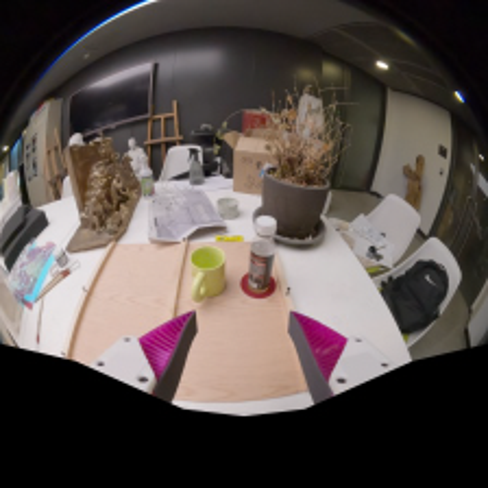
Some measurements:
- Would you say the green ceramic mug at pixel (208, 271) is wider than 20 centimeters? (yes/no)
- No
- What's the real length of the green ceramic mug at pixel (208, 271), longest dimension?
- 11.8 centimeters
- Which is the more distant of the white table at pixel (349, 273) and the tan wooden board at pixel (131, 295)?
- The white table
